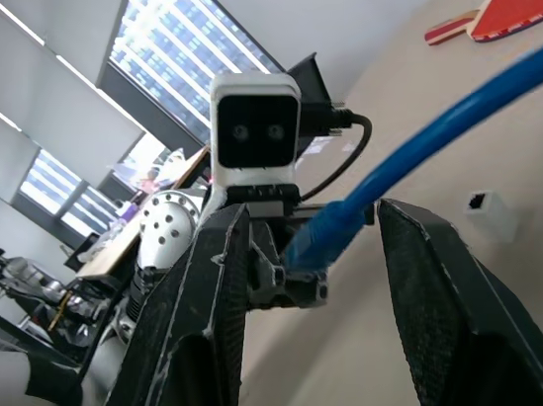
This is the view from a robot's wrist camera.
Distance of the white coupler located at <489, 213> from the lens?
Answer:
It's about 0.250 metres away.
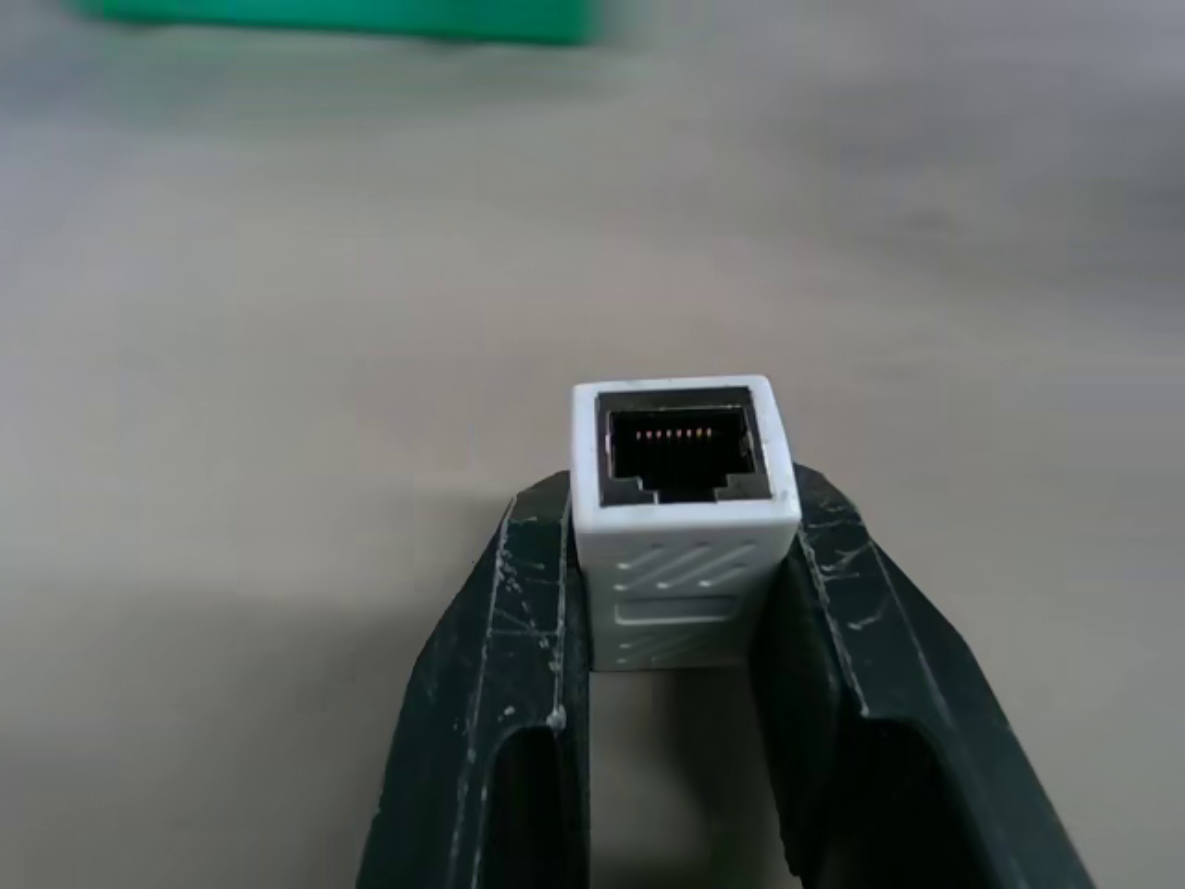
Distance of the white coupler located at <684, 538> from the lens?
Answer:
It's about 0.070 metres away.
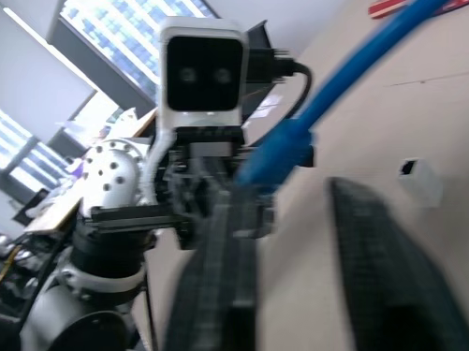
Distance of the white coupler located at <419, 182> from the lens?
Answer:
It's about 0.252 metres away.
